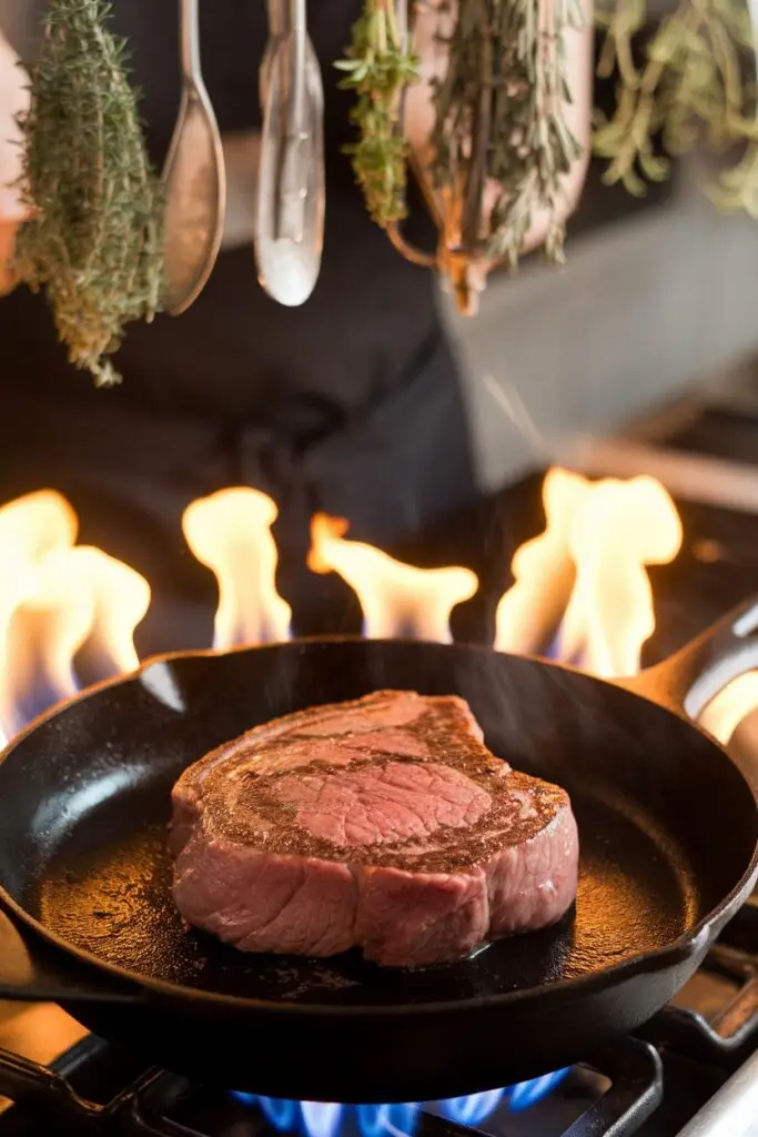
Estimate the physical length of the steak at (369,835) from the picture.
0.140 m, roughly.
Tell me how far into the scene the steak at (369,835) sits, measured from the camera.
That's 0.714 m.
